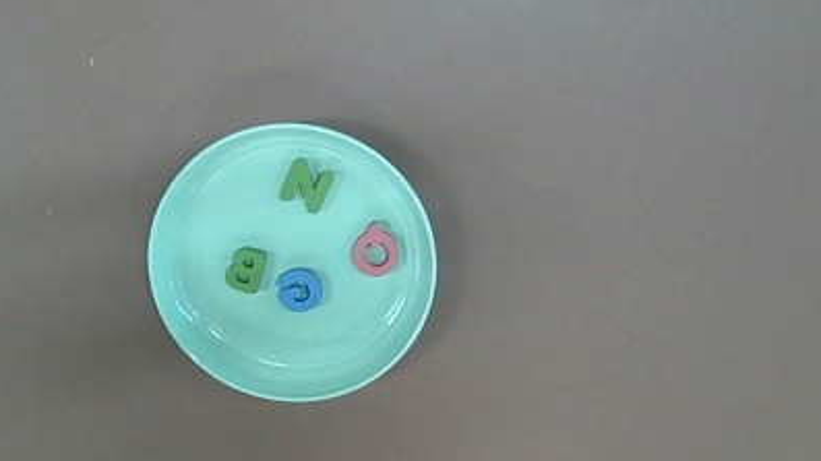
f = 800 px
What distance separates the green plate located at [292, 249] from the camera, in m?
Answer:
0.570
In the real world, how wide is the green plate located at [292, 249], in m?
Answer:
0.196
